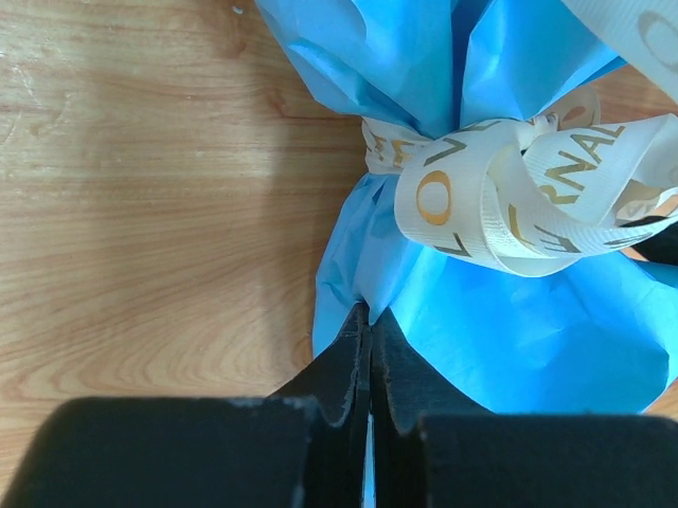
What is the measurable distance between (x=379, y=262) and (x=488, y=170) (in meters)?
0.039

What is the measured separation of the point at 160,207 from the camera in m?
0.138

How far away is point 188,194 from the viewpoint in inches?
5.48

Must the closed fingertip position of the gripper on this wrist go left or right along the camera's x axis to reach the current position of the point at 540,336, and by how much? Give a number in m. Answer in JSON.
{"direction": "right", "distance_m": 0.051}

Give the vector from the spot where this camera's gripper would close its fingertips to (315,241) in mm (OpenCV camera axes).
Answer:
(-19, -23, 14)

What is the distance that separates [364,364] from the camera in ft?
0.311

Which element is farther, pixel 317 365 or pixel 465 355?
pixel 465 355

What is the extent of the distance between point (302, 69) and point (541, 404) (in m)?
0.119

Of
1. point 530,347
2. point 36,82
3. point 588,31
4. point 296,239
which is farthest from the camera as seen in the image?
point 296,239

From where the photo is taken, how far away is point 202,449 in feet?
0.105

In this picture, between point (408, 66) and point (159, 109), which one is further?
point (159, 109)

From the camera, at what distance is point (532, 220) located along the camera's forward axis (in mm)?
91

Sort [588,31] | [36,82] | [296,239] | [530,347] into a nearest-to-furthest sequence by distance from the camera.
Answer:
[588,31] < [36,82] < [530,347] < [296,239]

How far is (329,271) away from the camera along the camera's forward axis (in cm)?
14.7

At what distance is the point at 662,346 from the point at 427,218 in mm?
76

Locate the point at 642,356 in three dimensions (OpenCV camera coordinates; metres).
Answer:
(0.085, 0.029, 0.121)

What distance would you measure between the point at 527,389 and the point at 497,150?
8.1cm

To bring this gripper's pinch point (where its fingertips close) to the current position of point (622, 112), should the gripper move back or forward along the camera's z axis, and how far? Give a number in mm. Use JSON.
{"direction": "forward", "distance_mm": 52}

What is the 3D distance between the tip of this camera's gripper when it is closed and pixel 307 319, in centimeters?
3.6

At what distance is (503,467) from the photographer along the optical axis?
0.098ft

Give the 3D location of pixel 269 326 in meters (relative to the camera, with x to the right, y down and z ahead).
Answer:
(-0.025, 0.027, 0.171)

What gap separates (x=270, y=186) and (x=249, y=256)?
0.025 meters

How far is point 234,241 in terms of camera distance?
0.151 meters

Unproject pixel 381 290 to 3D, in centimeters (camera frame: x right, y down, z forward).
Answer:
(1.2, 1.0, 12.1)

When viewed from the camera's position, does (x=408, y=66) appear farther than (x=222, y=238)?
No

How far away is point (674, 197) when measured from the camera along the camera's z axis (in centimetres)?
8.8

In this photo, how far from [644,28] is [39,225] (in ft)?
0.473
